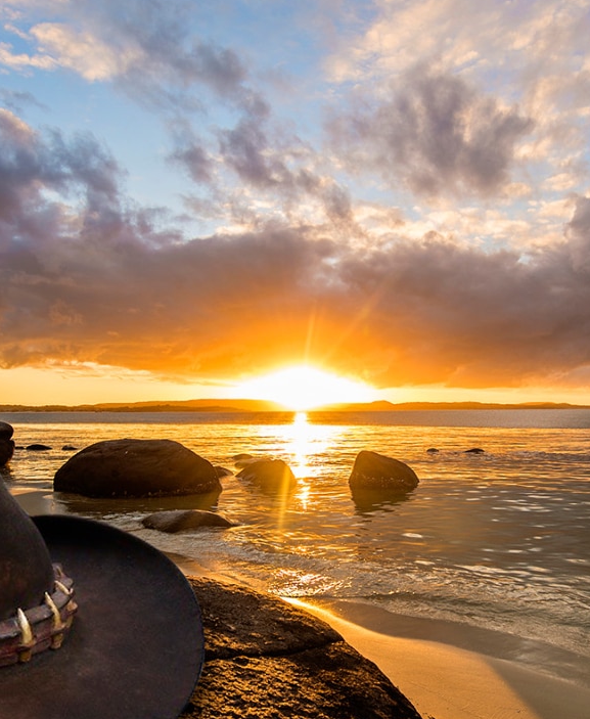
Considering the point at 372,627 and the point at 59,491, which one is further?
the point at 59,491

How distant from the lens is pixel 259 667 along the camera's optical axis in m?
2.33

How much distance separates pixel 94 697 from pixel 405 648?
136 inches

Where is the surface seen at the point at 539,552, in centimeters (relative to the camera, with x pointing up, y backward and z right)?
(-334, -816, 417)

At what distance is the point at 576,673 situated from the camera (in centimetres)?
390

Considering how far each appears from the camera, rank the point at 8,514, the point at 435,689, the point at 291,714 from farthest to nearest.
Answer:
the point at 435,689 > the point at 291,714 > the point at 8,514

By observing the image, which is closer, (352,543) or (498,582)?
(498,582)

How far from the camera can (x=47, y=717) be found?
137cm

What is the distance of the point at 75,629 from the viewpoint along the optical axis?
1727 mm

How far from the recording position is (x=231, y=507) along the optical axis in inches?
485

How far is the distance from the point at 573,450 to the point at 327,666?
3539 cm

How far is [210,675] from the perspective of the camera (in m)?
2.18

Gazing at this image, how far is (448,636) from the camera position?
4.61 m

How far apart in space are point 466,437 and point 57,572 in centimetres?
5083

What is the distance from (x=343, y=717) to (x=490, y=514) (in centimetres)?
1055

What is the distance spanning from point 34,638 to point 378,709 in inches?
61.5

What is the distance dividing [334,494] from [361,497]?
0.93 m

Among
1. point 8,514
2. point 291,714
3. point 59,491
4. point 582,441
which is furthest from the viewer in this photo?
point 582,441

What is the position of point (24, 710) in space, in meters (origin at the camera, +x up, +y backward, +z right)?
(-0.99, -1.36, -0.76)

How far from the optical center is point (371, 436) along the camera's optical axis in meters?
51.6

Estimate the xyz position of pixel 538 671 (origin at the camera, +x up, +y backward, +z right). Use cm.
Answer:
(-261, -391, 202)

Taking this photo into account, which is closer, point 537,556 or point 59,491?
point 537,556

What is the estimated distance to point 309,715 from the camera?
80.1 inches
